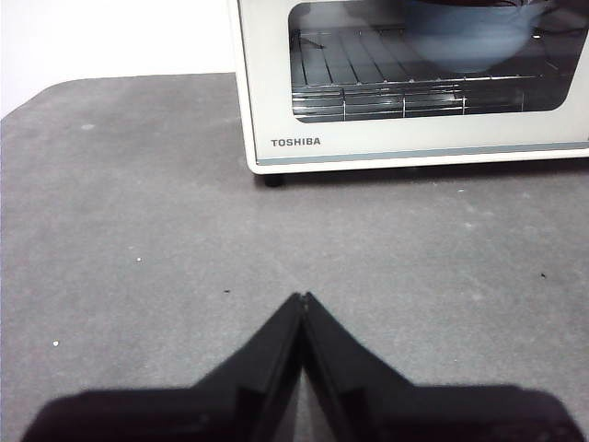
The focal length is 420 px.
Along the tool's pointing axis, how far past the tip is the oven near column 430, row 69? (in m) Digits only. 0.240
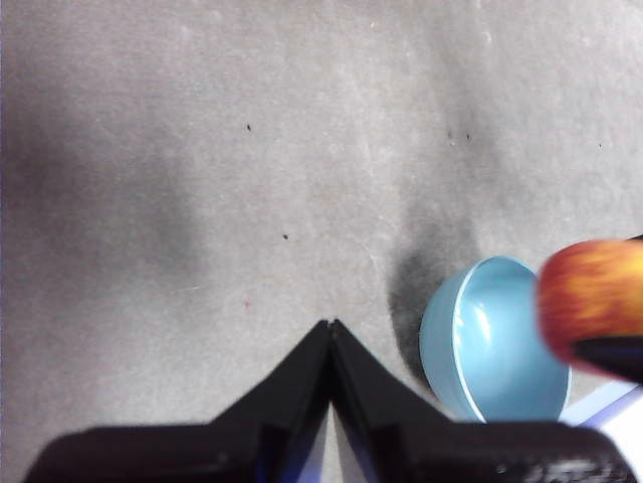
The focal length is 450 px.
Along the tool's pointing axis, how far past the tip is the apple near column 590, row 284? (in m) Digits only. 0.079
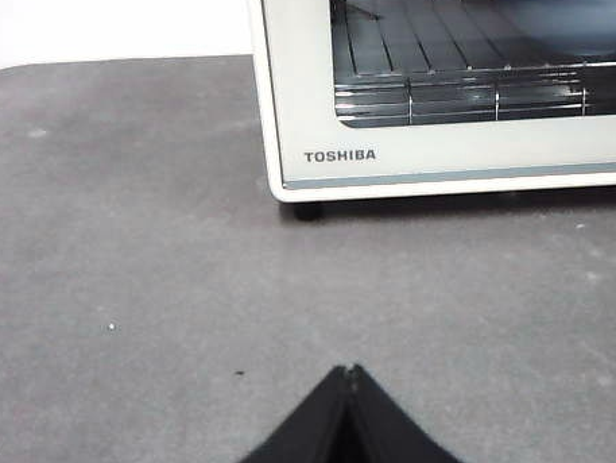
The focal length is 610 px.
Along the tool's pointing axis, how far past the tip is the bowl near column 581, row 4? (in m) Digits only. 0.237
